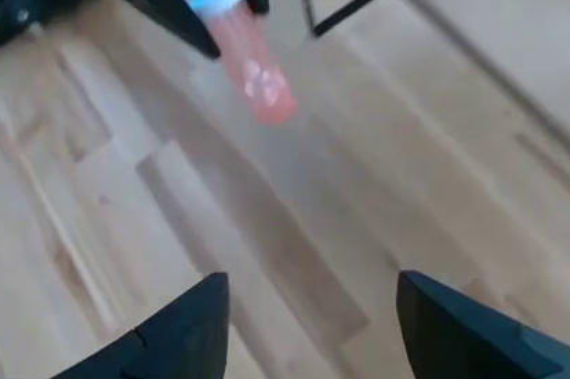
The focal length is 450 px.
Question: In gripper coordinates, how is the pink medicine bottle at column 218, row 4 offset from the fingertips? Round it.
Answer: Using the gripper's own axes, the move from the fingertips to the pink medicine bottle is 0.04 m to the left, 0.07 m up and 0.12 m forward.

